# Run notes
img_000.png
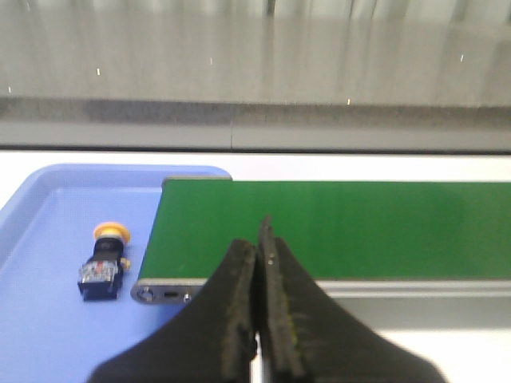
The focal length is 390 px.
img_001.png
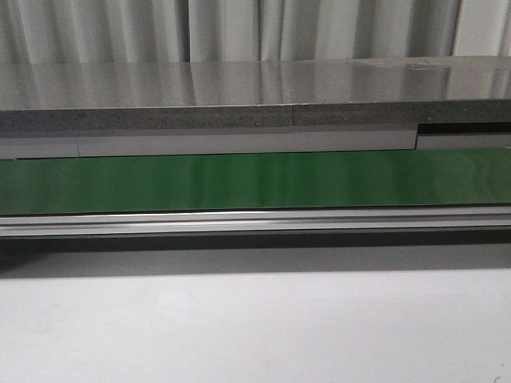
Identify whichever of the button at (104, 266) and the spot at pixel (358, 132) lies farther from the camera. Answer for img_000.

The spot at pixel (358, 132).

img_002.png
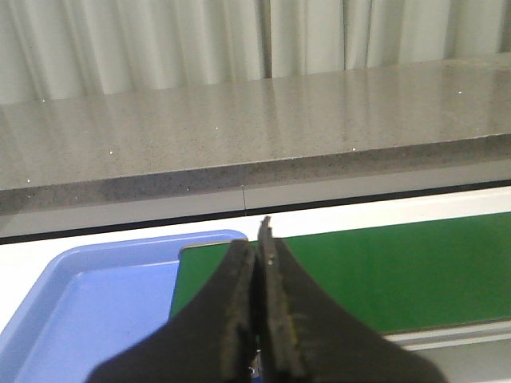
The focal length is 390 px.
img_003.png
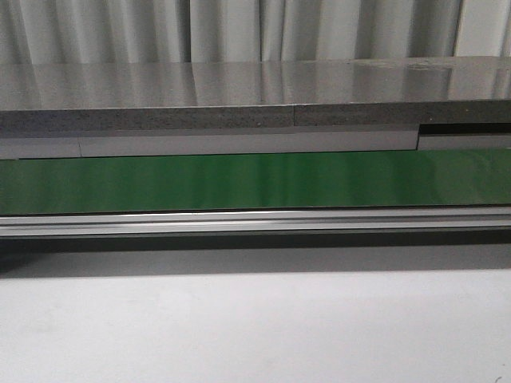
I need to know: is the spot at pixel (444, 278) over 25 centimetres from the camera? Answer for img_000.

Yes.

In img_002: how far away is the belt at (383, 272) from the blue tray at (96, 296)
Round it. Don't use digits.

Thirty-five centimetres.

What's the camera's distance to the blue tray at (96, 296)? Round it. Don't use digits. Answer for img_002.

Forty-nine centimetres.

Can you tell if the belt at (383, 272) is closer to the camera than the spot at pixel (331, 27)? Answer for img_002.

Yes.

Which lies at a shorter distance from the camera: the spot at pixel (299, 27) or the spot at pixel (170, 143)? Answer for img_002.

The spot at pixel (170, 143).

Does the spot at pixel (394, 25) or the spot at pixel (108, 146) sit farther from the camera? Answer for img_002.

The spot at pixel (394, 25).

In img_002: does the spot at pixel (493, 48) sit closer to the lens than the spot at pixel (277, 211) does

No.

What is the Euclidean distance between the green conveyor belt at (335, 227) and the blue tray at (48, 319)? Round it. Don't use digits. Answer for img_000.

Twenty-nine centimetres.

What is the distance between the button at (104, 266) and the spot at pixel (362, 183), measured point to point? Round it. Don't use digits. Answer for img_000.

Twenty-nine centimetres.

